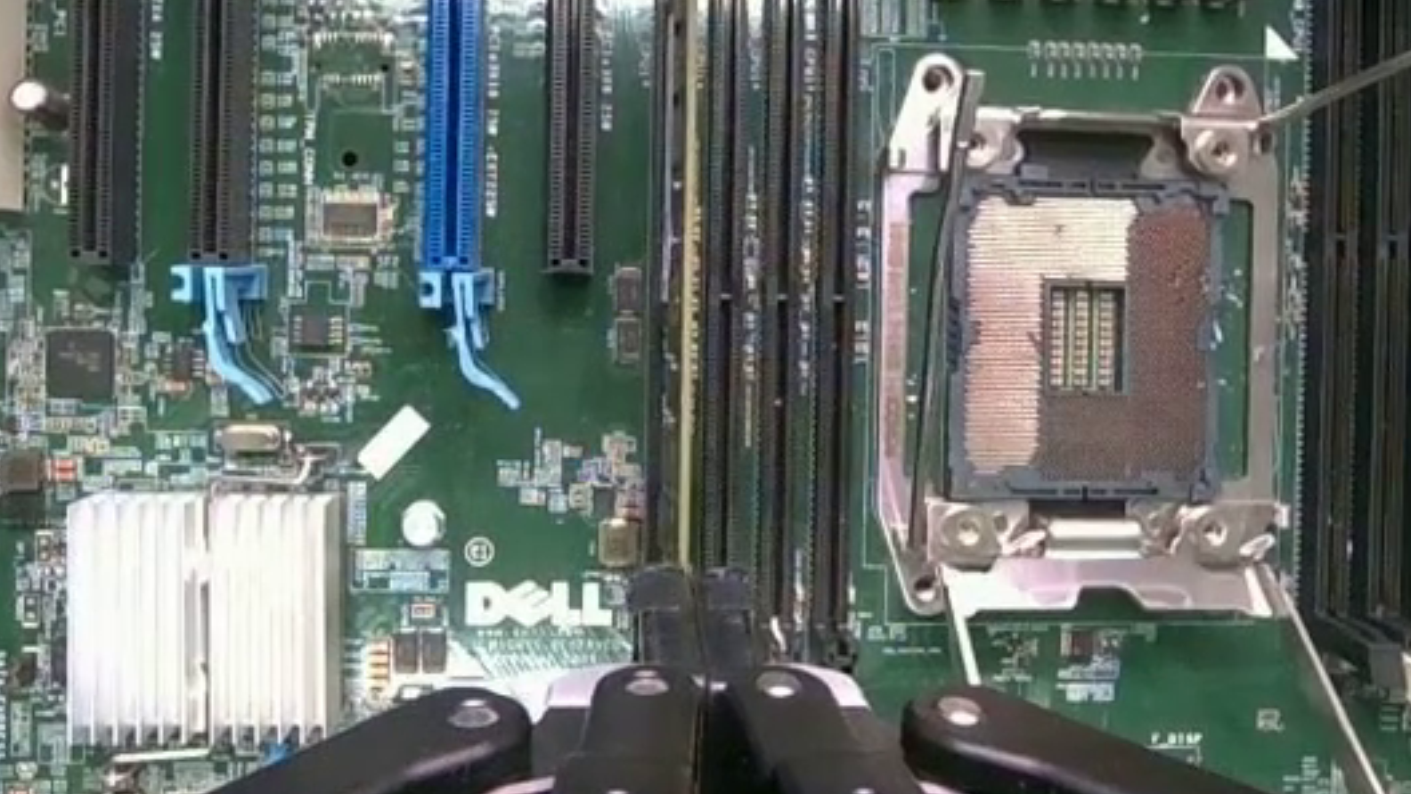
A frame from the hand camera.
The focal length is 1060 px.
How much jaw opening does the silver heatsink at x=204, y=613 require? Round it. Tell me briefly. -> The silver heatsink at x=204, y=613 is approximately 4 cm in width.
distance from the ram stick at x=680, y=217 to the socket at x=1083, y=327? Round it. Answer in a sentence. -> In the real scene, the ram stick at x=680, y=217 and the socket at x=1083, y=327 are separated by 8 cm, point to point.
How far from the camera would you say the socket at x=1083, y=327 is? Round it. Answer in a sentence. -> From where the picture was taken, the socket at x=1083, y=327 is about 20 cm away.
